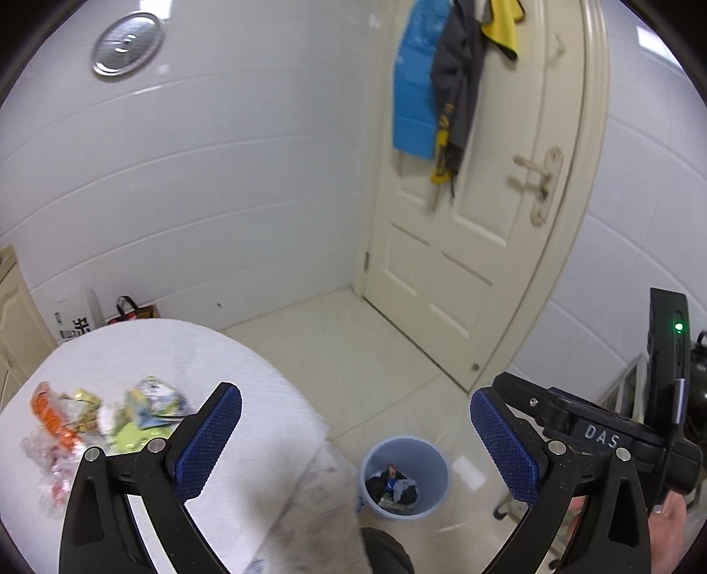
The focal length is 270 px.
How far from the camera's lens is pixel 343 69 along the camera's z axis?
0.70 m

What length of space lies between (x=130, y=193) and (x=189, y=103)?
1.110ft

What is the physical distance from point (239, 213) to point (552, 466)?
936mm

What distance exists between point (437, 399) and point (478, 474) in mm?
380

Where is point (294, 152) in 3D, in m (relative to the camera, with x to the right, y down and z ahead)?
(-0.191, -0.488, 0.790)

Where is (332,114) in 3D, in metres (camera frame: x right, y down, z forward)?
(-0.072, -0.629, 0.768)

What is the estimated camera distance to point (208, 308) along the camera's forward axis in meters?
0.92

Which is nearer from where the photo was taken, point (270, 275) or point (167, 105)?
point (167, 105)

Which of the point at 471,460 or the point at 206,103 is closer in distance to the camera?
the point at 206,103

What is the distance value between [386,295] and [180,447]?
1.18m

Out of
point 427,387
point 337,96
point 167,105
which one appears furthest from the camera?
point 427,387

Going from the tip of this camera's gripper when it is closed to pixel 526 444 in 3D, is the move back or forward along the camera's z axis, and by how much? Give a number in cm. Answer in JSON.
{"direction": "back", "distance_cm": 6.4}

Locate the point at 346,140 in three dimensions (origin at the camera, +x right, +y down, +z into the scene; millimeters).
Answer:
(-24, -555, 834)

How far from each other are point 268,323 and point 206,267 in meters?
0.35

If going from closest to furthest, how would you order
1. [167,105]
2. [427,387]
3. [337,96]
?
[167,105]
[337,96]
[427,387]

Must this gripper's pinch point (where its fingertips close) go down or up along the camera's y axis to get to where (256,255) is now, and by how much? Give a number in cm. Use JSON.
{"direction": "up", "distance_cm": 19.7}

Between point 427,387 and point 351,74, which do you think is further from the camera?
point 427,387

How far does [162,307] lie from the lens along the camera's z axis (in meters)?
0.83

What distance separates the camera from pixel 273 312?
106.0 cm

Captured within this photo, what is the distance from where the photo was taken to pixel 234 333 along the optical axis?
3.351 ft

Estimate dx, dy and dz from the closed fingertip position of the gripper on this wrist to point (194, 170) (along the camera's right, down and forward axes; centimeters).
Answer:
(-49.5, -44.5, 55.3)

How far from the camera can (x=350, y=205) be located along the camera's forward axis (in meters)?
0.96

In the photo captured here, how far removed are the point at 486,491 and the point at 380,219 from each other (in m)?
1.09

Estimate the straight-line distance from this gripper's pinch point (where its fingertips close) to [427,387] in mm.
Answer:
1110

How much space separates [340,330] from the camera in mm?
1222

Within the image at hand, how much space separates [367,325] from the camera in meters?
1.27

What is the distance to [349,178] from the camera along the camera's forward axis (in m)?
0.91
